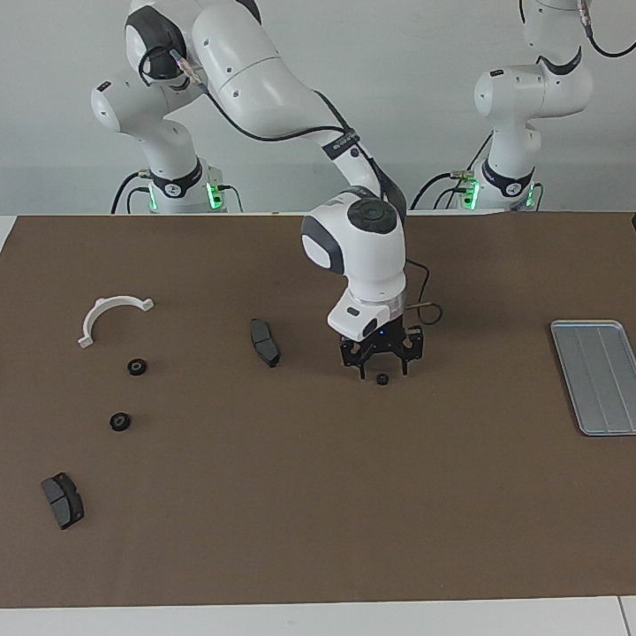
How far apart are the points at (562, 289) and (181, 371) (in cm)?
77.5
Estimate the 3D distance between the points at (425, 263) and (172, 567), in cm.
74.2
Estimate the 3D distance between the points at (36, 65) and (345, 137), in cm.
124.5
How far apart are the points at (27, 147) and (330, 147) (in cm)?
143.0
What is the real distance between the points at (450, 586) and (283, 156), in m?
1.482
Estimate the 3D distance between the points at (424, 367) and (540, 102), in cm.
61.0
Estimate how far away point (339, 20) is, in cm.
150.5
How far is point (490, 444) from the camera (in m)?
0.924
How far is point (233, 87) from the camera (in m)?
0.763
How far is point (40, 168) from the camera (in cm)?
185.9
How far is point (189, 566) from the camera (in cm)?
80.5
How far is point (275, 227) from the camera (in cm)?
121.9
